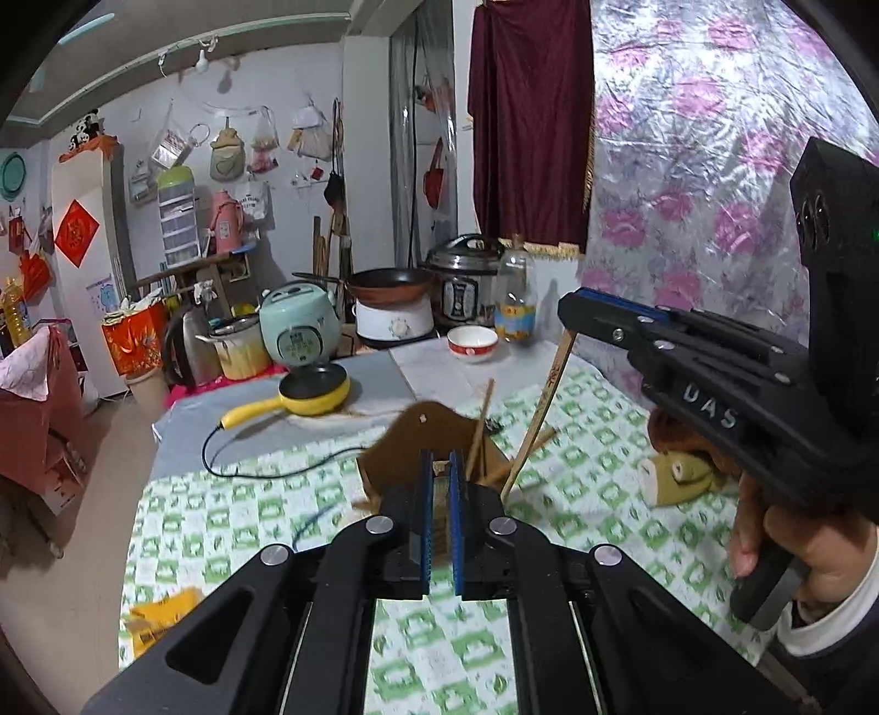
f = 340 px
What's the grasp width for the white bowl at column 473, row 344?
11.4 cm.
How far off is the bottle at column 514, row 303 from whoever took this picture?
82.8 cm.
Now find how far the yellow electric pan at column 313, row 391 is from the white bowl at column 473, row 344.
37.5 cm.
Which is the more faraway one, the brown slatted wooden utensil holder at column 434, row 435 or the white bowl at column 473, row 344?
The white bowl.
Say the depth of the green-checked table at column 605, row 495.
43.6 cm.
